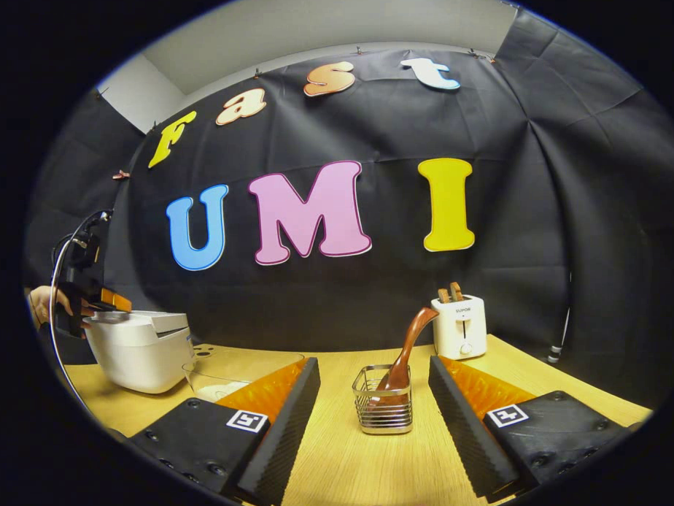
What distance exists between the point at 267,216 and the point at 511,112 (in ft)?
3.156

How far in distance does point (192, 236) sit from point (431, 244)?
0.807m

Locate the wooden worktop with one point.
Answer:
(369,464)

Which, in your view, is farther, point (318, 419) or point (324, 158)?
point (324, 158)

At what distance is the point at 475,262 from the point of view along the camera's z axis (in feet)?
2.022

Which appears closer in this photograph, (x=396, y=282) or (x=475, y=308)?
(x=475, y=308)

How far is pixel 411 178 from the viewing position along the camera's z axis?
62.1 centimetres

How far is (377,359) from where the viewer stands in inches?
23.31

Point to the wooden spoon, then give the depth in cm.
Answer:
[405, 352], 29.0 cm

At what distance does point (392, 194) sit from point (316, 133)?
354 mm

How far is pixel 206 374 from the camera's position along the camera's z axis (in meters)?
0.494

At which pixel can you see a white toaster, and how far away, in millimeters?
(459, 328), 460 millimeters

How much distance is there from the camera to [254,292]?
0.728m

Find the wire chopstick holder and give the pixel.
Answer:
[384,414]

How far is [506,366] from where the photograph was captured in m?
0.348

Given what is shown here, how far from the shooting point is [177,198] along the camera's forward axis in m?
0.727

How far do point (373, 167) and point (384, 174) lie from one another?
4.2 centimetres

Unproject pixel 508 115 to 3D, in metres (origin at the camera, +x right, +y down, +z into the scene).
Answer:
(0.586, -0.583, 0.518)

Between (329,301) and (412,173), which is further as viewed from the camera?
(329,301)

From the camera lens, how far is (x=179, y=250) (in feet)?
2.371

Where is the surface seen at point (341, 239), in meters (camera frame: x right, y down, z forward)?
(0.011, -0.045, 0.663)
